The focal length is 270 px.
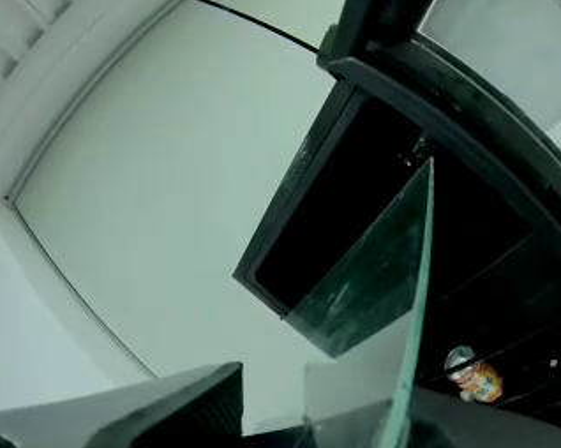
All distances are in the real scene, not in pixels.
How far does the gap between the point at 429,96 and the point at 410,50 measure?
0.101 ft

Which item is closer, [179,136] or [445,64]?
[445,64]

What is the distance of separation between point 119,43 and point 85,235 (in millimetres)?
1156

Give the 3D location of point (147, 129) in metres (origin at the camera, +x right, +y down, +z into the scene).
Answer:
(-0.669, -0.475, 1.212)

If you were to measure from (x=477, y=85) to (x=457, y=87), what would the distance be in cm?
1.2

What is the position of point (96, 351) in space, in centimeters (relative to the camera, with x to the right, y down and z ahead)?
(-77.0, 53.6, 91.6)

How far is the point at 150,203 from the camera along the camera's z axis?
1151 millimetres

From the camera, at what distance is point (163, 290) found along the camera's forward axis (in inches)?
42.90

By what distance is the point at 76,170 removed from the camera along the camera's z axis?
1207mm

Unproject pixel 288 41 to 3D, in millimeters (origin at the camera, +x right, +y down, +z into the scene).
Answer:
(43, -972, 1250)

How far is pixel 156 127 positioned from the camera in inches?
47.62

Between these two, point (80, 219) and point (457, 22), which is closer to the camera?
point (457, 22)

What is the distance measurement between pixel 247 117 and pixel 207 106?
0.22 m

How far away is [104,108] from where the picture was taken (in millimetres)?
1252

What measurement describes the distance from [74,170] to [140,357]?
1024 mm

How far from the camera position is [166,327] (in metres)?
1.06

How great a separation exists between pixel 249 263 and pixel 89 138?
1.41 meters

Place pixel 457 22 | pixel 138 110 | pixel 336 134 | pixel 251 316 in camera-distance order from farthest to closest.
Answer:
pixel 138 110, pixel 251 316, pixel 336 134, pixel 457 22

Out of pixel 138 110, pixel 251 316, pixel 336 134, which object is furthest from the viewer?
pixel 138 110

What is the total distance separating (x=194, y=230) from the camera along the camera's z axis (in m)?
1.12

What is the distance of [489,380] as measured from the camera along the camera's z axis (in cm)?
33.9

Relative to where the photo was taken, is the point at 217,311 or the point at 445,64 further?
the point at 217,311

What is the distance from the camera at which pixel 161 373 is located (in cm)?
103.5
